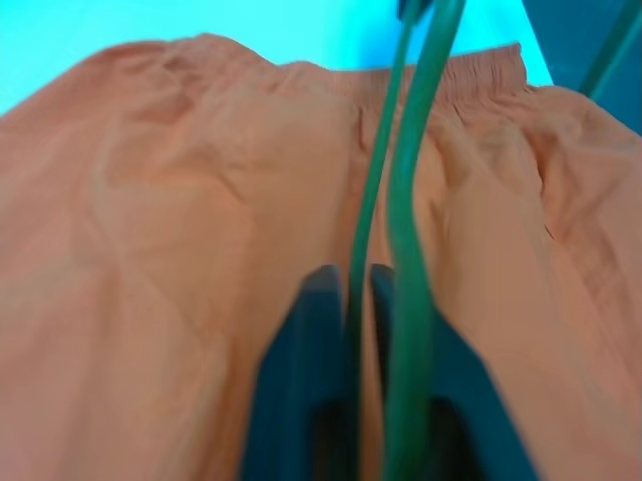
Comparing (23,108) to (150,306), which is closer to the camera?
(150,306)

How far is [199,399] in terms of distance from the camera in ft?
0.454

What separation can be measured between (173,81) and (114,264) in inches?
4.69

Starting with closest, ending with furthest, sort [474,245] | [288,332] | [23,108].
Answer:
[288,332], [474,245], [23,108]

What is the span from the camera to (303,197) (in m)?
0.179

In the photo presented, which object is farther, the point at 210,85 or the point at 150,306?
the point at 210,85

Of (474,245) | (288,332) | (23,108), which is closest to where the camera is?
(288,332)

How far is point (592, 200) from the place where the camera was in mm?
166

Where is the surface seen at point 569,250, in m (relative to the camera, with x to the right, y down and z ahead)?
(0.102, 0.003, 0.161)

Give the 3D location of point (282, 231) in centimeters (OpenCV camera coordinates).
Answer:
(-1.7, -0.4, 17.3)

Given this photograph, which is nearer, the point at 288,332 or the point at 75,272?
the point at 288,332

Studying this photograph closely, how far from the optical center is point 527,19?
10.70 inches

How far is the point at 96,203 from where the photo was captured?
7.12 inches

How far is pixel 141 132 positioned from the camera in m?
0.210

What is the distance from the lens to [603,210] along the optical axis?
16.2cm

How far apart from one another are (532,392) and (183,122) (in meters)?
0.202

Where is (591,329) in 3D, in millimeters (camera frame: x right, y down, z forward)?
(99, 32, 143)

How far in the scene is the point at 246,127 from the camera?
19.4 cm

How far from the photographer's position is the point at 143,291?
15.8 centimetres

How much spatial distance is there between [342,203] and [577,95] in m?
0.144

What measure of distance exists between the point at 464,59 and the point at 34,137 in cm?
23.3

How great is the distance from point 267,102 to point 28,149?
12.9 centimetres

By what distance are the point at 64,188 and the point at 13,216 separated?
2.5 centimetres
